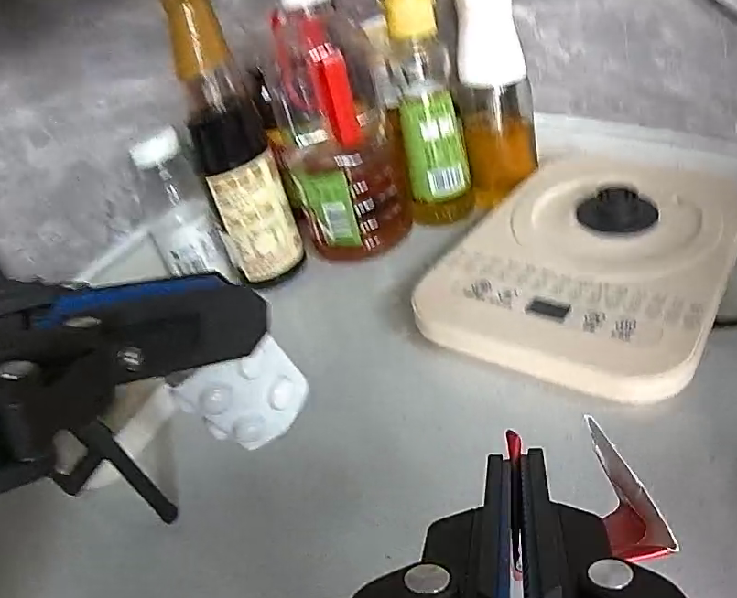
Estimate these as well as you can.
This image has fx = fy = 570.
Question: Which one is less deep in the scene, the point at (361, 2) or the dimpled cup at (246, 395)?
Answer: Closer: the dimpled cup at (246, 395)

Question: Find the real distance, not the image one, between the dimpled cup at (246, 395) and the point at (147, 520).
Answer: Approximately 7.6 inches.

Question: Out of the point at (564, 243) and the point at (147, 520), which one is the farther away?
Answer: The farther one is the point at (564, 243).

Question: Please tell me the depth of the point at (27, 238) as seen from the camera.
Answer: Estimated at 15.3 inches.

Question: depth from camera for the point at (469, 412)
Answer: Estimated at 11.4 inches.

Question: depth of the point at (159, 297)
Answer: About 4.9 inches from the camera.

Question: Say whether the point at (171, 407) is located less than 30 inches from the camera that shot this. Yes or no?
Answer: Yes.

Question: Straight-line distance, the point at (469, 412) to the point at (27, 238)?
Answer: It comes to 14.2 inches.

